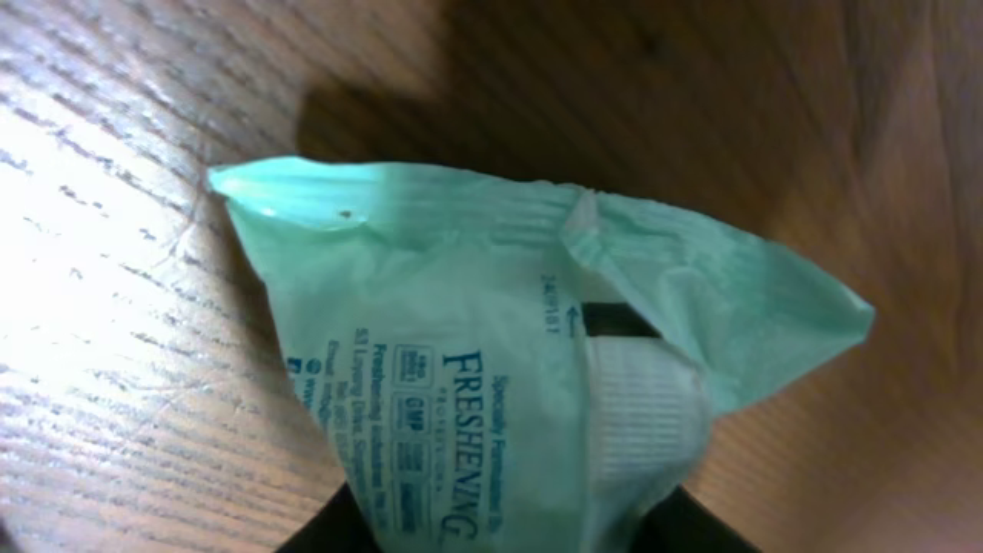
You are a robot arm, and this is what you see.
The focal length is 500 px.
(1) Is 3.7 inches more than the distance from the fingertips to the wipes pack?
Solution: yes
